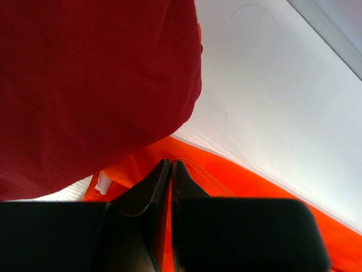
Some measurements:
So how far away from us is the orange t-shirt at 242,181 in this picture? approximately 0.250 m
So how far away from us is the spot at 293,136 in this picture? approximately 0.264 m
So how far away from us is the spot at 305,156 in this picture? approximately 0.274 m
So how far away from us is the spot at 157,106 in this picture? approximately 0.137 m
